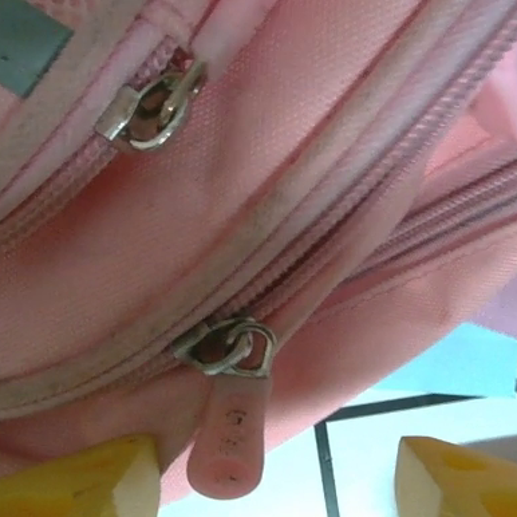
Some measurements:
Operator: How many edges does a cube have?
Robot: 12 edges
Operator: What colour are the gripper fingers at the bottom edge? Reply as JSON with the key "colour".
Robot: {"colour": "yellow"}
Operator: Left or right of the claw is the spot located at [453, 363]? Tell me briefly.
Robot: Looks like right.
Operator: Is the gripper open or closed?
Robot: It is open.
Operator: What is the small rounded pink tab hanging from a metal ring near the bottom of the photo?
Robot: It is a zipper pull.
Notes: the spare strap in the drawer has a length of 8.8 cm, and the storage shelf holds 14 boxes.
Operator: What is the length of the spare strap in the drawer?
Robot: 8.8 cm
